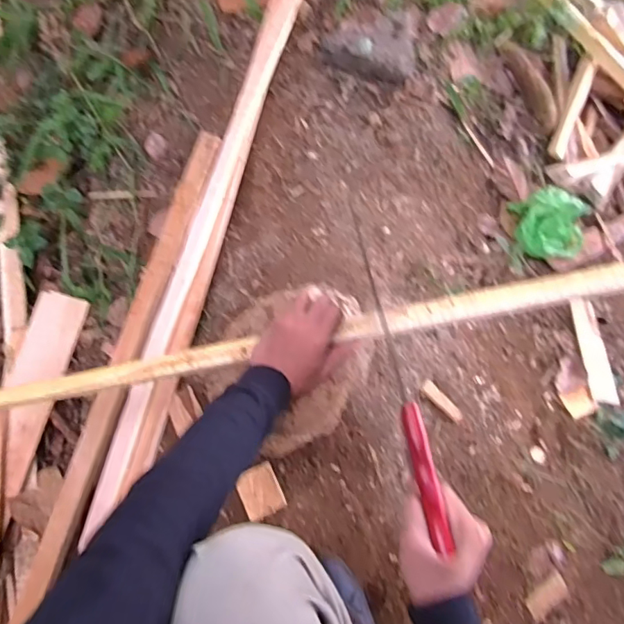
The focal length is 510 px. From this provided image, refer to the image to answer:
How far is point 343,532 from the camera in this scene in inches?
29.43

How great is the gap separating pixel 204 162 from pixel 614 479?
0.904 m

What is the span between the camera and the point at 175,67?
91.7 cm

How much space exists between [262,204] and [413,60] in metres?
0.404

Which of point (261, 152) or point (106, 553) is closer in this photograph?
point (106, 553)

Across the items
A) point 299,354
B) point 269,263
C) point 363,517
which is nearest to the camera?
point 299,354

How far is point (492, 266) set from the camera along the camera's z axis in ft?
3.225

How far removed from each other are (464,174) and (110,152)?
70.4 cm

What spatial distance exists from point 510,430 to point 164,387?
1.838ft

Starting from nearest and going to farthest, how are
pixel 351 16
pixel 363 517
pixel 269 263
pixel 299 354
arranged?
pixel 299 354 → pixel 363 517 → pixel 269 263 → pixel 351 16

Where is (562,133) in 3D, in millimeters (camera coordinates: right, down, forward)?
(561, -402, 1128)

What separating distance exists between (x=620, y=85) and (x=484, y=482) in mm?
1051

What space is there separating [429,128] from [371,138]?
0.124 m

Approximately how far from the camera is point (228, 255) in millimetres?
873

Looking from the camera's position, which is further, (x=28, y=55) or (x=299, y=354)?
(x=28, y=55)

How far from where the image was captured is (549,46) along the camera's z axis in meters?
1.228

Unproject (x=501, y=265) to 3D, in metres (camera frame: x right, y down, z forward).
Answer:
(0.368, -0.093, 0.995)

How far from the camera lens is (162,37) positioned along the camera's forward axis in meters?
0.906

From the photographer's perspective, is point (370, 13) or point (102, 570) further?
point (370, 13)

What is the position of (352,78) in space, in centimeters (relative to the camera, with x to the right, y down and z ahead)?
(7.9, -45.3, 95.5)

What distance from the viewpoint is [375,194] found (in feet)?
3.018

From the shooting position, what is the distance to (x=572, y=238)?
3.525 ft

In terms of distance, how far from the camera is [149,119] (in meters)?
0.919
